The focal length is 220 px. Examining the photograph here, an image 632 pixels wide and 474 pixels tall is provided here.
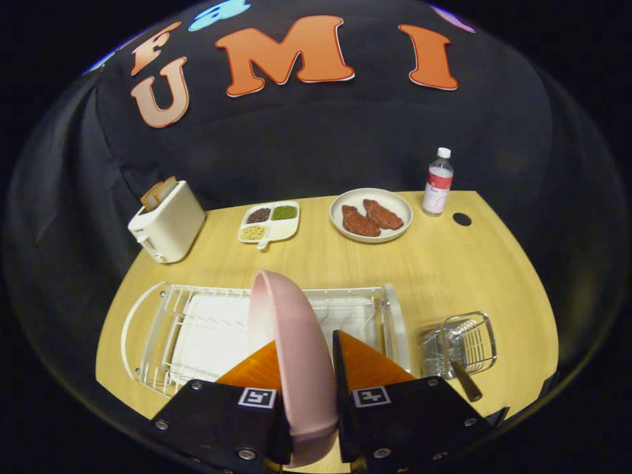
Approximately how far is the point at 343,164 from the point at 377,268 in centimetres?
37.2

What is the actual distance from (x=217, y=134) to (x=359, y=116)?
41.0cm

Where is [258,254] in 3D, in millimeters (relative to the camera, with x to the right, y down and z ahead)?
(-122, 42, 444)

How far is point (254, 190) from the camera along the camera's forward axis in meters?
0.684

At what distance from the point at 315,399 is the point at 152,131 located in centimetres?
87.4

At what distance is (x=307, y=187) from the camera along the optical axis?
25.89 inches

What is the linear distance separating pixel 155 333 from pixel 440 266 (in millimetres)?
526

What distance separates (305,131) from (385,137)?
21.5 centimetres

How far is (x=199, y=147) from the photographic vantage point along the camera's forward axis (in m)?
0.559

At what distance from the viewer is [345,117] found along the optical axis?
0.476 metres

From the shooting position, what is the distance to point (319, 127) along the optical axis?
1.657 ft

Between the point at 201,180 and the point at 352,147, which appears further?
the point at 201,180

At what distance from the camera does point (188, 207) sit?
49.7 centimetres

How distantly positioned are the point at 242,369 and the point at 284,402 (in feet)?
0.111

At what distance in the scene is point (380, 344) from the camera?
0.259 metres

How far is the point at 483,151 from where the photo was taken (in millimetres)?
467

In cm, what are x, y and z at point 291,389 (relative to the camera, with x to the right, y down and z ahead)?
(-1.0, 6.9, 6.4)

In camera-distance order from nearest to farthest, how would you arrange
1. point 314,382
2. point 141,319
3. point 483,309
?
1. point 314,382
2. point 483,309
3. point 141,319

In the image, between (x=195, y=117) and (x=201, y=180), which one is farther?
(x=201, y=180)

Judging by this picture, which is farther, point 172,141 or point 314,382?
point 172,141

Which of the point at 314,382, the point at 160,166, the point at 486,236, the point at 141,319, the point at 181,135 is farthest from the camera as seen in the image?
the point at 160,166

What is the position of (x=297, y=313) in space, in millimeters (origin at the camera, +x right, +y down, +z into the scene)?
(-10, 47, 109)

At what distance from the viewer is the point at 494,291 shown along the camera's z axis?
0.933 ft
